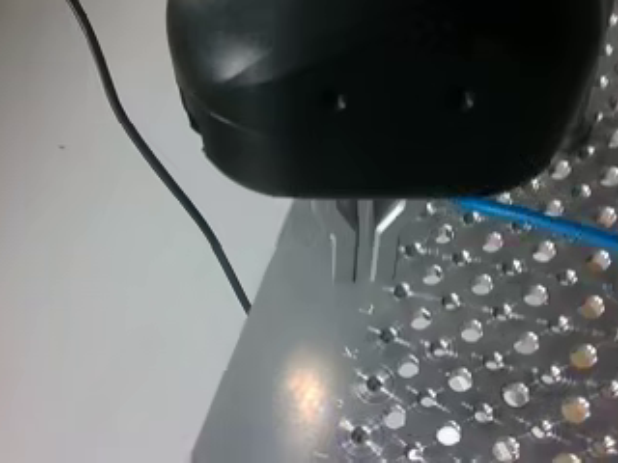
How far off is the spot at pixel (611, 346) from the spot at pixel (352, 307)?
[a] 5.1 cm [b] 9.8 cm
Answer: b
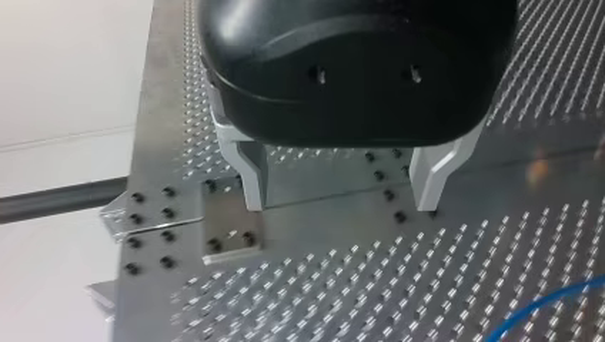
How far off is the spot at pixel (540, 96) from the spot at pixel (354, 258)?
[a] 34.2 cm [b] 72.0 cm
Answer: a
